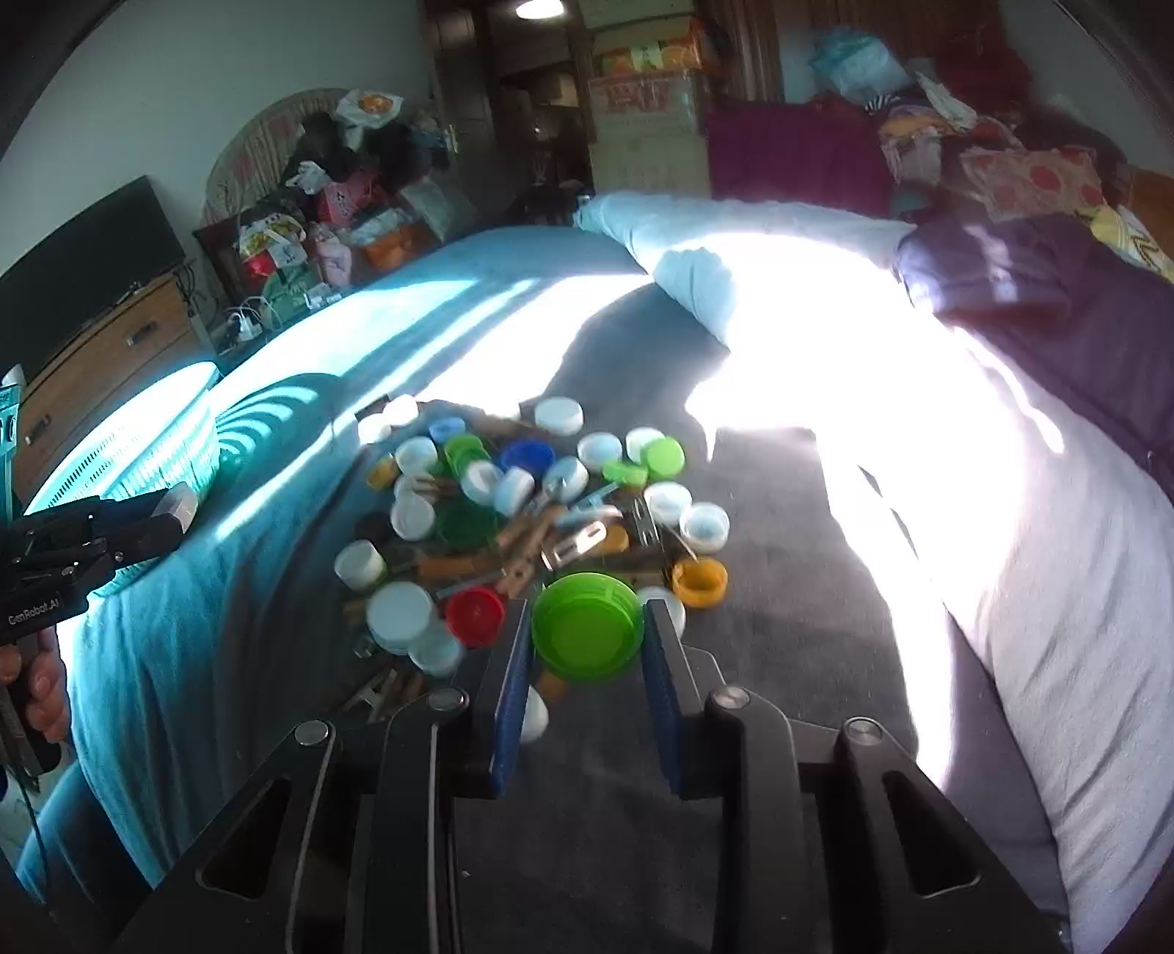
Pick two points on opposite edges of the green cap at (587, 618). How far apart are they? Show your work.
Real size ≈ 3.0 cm
Edges: (587, 572), (587, 681)
Apparent size = 681 − 572 = 109 px
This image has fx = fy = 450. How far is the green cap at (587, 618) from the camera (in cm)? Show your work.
Distance = focal length × real size ÷ apparent size = 450 × 3.0 ÷ 109 = 12.4 cm
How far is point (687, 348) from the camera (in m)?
0.455
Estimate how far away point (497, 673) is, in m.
0.087
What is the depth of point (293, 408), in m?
0.483
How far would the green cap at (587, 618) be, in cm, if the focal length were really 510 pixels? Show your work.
Distance = focal length × real size ÷ apparent size = 510 × 3.0 ÷ 109 = 14.0 cm
